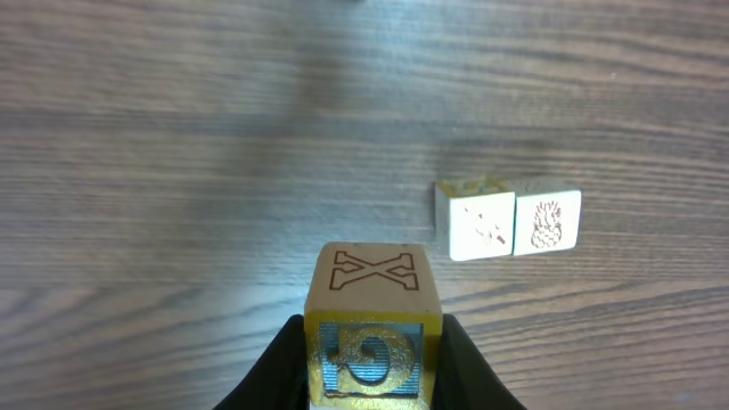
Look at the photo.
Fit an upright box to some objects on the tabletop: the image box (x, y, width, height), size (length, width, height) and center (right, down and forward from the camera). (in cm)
white cube block: [435, 179, 80, 82]; [3.3, 3.1, 3.1]; [5.1, 0.4, 18.1] cm
white cube block: [503, 178, 78, 77]; [3.1, 3.0, 3.1]; [8.2, 0.2, 18.2] cm

